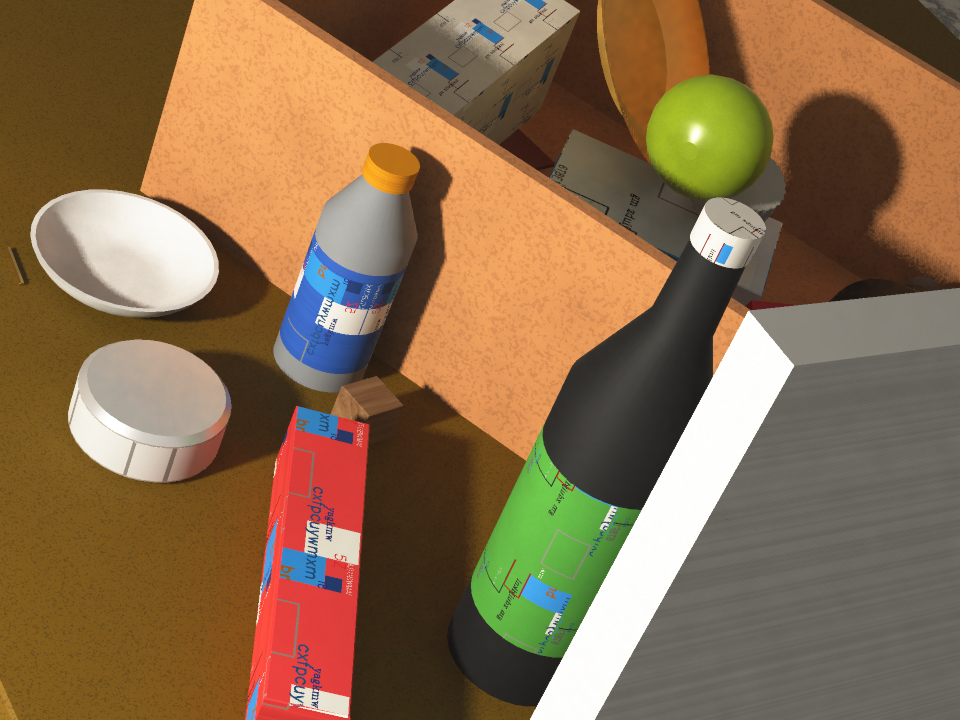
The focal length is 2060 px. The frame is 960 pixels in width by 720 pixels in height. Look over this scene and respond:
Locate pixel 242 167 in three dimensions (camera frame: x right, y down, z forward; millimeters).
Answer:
(-145, -118, 1258)

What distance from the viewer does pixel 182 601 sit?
3.476 ft

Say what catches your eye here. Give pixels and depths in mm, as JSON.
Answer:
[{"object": "bottle", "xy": [597, 468], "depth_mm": 982}, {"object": "box", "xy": [311, 572], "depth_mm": 1041}]

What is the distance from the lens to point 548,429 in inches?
39.66

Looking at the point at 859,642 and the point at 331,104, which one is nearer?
the point at 859,642

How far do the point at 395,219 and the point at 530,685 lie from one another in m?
0.273

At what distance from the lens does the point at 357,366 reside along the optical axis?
3.999 feet

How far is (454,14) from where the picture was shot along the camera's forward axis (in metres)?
1.380

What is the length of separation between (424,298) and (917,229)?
431 millimetres

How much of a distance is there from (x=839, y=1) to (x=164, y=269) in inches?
33.60

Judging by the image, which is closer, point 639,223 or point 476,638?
point 476,638

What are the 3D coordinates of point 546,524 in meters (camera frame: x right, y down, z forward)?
(0.033, 0.081, 1.013)

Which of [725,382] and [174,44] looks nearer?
[725,382]

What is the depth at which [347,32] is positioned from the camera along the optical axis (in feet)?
4.641

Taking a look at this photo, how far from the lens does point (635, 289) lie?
114.5cm

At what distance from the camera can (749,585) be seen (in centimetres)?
56.0

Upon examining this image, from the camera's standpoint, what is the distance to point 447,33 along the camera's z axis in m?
1.365

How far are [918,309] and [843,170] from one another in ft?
3.207
